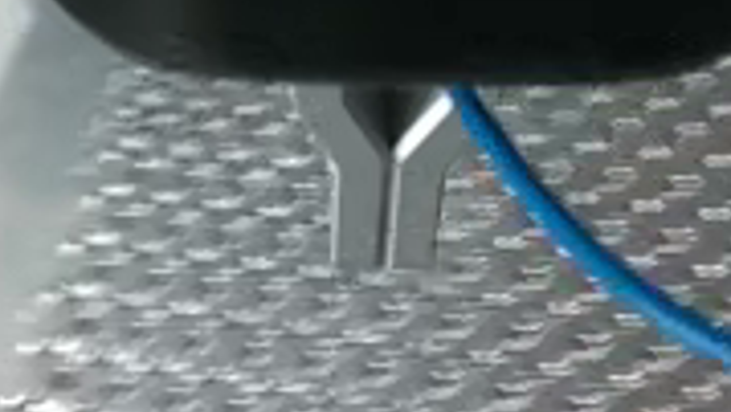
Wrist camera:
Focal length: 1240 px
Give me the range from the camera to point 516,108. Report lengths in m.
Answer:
about 0.42 m
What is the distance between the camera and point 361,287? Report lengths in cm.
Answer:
about 39 cm
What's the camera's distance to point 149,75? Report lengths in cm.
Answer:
about 46 cm
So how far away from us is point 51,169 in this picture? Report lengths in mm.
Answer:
about 443 mm
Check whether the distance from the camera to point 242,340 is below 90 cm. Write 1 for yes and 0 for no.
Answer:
1
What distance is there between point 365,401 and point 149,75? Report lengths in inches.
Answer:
about 6 in
